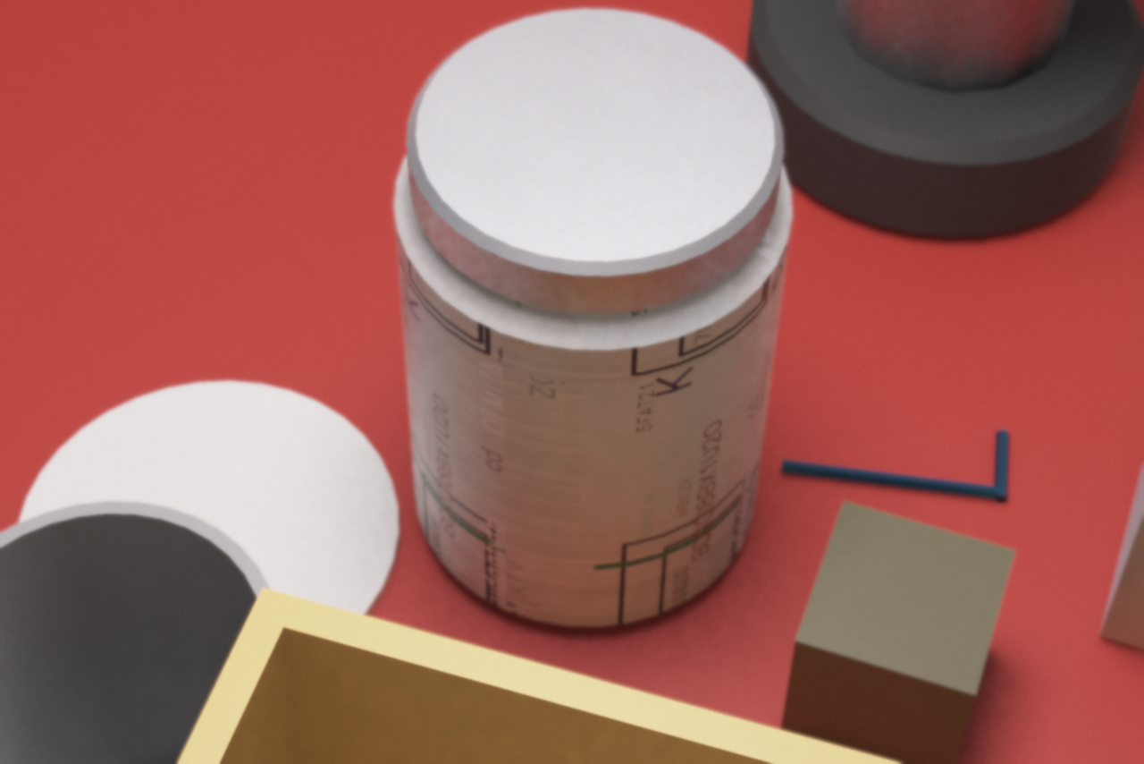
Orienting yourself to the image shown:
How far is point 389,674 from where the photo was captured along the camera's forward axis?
37.5 centimetres

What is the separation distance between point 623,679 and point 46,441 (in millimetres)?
158

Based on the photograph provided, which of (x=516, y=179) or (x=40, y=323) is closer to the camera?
(x=516, y=179)

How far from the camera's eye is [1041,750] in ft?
1.630

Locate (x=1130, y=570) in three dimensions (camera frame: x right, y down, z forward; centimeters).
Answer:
(12.5, 4.2, 49.3)

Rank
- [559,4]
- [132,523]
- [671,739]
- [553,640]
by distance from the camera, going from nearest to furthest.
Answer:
1. [671,739]
2. [132,523]
3. [553,640]
4. [559,4]

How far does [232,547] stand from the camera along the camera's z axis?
1.381 feet

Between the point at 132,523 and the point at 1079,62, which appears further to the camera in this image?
the point at 1079,62

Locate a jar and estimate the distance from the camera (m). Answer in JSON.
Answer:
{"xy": [590, 310], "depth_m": 0.429}

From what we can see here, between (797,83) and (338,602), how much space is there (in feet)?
0.614

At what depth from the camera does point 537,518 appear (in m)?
0.479

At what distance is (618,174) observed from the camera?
1.427ft

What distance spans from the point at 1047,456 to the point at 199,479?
0.210m

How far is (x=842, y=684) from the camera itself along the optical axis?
47.5cm

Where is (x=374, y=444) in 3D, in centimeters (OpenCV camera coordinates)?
(-4.9, 1.5, 55.0)

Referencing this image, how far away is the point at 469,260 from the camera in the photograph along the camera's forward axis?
431 mm

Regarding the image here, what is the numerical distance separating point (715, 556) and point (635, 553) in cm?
2.8

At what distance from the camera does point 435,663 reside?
14.53 inches
